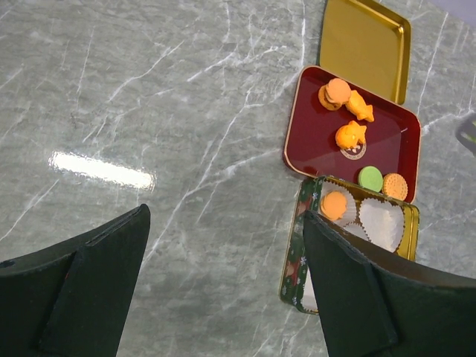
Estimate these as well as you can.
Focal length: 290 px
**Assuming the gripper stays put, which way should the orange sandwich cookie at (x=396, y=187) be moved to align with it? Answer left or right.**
left

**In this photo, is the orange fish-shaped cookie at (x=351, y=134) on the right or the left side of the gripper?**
right

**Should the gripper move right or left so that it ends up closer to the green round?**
right

